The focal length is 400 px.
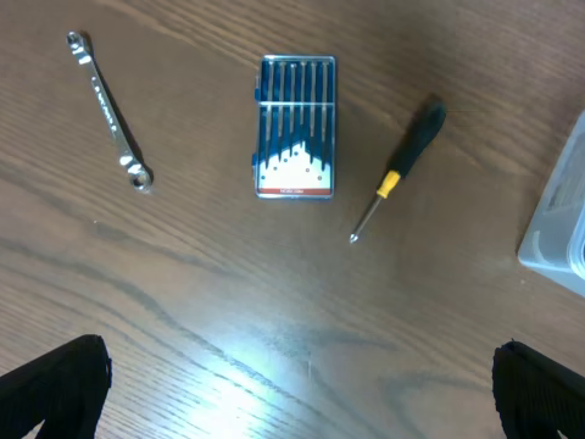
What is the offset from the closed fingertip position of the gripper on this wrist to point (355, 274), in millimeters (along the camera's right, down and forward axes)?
(55, 16, 260)

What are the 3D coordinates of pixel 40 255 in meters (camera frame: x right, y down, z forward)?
(-0.232, 0.033, 0.368)

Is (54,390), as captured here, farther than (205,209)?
No

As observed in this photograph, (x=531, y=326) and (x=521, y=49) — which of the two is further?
(x=521, y=49)

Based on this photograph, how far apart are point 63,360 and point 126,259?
303mm

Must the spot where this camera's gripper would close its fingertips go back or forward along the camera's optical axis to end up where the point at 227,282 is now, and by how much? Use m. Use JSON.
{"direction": "forward", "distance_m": 0.264}

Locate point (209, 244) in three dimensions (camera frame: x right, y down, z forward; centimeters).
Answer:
(-7.6, 2.3, 36.3)

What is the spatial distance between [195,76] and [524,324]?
14.97 inches

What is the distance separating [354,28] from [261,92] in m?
0.11

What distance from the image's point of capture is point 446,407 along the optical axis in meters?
0.34

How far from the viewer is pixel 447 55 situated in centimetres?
37.4

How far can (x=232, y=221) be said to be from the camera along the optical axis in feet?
1.20

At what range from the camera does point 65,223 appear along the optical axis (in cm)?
37.0

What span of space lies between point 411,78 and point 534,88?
0.12 metres

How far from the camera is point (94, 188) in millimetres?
372

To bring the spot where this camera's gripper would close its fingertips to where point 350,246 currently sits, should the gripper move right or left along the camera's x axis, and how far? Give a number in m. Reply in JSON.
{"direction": "right", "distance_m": 0.051}

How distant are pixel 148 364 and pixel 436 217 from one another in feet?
0.96

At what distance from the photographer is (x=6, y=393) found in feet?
0.22

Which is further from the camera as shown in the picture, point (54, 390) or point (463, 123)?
point (463, 123)

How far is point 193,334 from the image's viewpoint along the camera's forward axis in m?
0.35

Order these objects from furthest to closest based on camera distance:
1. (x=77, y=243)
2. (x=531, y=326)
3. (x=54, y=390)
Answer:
1. (x=77, y=243)
2. (x=531, y=326)
3. (x=54, y=390)

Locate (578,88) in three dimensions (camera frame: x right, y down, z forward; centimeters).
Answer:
(27.2, -12.5, 36.6)

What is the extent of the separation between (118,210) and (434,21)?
1.150 feet

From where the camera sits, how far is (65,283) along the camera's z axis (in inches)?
14.34

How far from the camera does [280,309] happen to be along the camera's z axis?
355 millimetres

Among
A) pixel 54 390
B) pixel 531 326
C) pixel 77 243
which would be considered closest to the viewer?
pixel 54 390

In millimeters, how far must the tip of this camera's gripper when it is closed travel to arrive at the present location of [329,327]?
266
